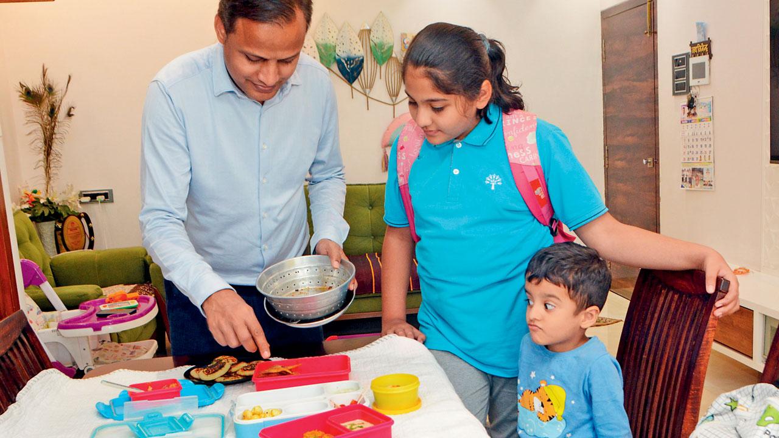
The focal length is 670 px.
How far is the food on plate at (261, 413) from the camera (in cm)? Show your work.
Endpoints: (240, 416), (281, 410)
Real size ≈ 7.1 cm
Size in the image = √((281 − 240)² + (416 − 410)²) = 41 px
Depth = focal length × real size / size in the image = 670 × 7.1 / 41 = 116.0 cm
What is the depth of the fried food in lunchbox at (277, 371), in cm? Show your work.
Endpoints: (261, 371), (296, 369)
Real size ≈ 7.0 cm
Size in the image = √((296 − 261)² + (371 − 369)²) = 35 px
Depth = focal length × real size / size in the image = 670 × 7.0 / 35 = 134.0 cm
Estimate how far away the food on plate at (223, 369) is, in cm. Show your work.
Endpoints: (187, 370), (254, 372)
Real size ≈ 14.0 cm
Size in the image = √((254 − 187)² + (372 − 370)²) = 67 px
Depth = focal length × real size / size in the image = 670 × 14.0 / 67 = 140.0 cm
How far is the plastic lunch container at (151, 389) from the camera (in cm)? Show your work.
Endpoints: (128, 394), (181, 387)
Real size ≈ 10.2 cm
Size in the image = √((181 − 128)² + (394 − 387)²) = 53 px
Depth = focal length × real size / size in the image = 670 × 10.2 / 53 = 128.9 cm
